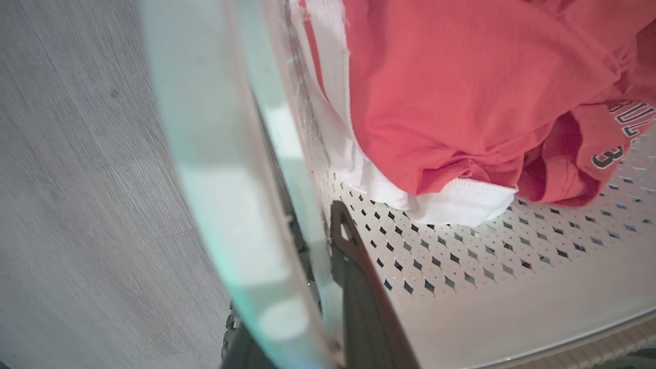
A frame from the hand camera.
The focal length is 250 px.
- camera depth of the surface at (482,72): 13.3cm
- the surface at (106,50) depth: 30.8cm
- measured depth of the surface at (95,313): 47.4cm
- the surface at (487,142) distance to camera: 15.6cm
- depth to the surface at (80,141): 34.6cm
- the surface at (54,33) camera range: 29.1cm
